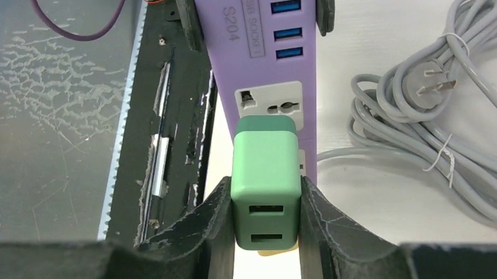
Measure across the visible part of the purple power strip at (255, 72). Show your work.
True span ≈ 4.7 cm
Edges: (213, 72), (316, 72)
Apparent span = 316 - 213 = 103 px
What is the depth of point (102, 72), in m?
0.450
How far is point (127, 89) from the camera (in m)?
0.428
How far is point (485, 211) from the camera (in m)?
0.252
